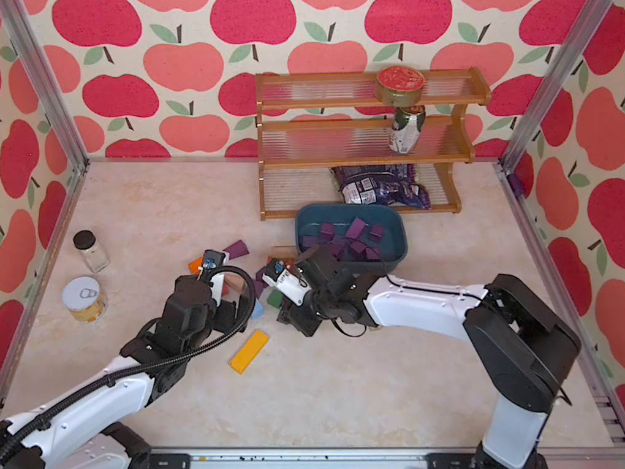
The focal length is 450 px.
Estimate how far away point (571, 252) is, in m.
1.01
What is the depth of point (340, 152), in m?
1.25
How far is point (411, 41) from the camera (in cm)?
102.2
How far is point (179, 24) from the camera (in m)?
0.98
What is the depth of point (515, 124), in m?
1.18
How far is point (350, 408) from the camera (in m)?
0.83
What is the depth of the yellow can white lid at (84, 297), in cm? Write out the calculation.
Physical span ≈ 10.0 cm
Edges: (67, 280), (101, 314)
Span in the image = √((101 - 67)² + (314 - 280)²) = 48 px
Distance from the camera = focal length × physical span / span in the image = 450 × 10.0 / 48 = 93.8 cm
